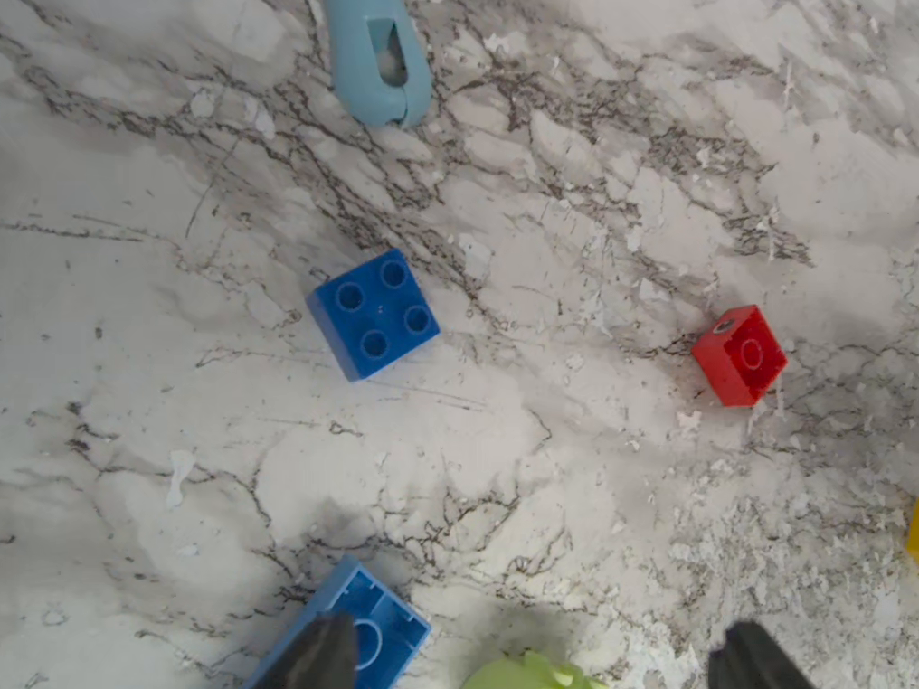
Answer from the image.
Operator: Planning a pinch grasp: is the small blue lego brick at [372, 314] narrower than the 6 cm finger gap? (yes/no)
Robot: yes
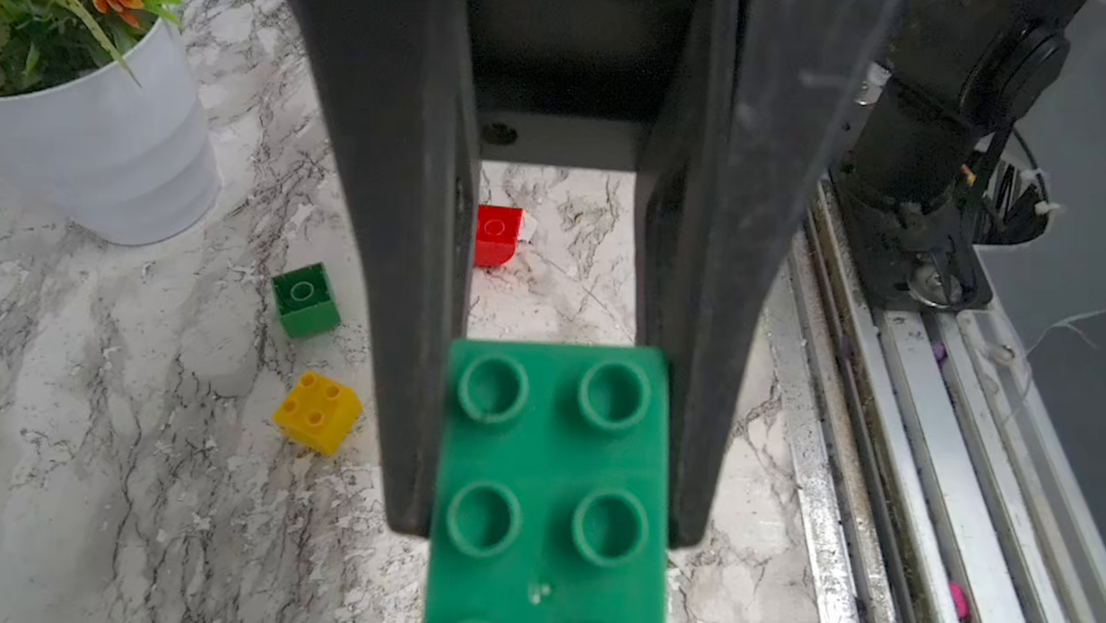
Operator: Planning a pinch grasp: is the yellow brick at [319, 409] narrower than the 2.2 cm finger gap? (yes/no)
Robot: no
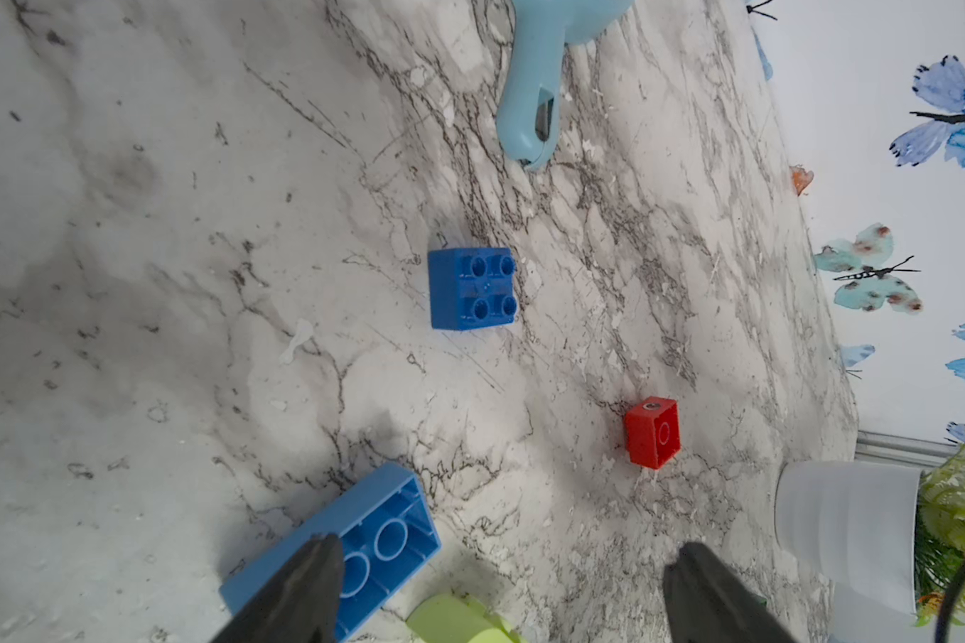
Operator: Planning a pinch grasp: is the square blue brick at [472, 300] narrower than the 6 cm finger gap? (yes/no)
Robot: yes
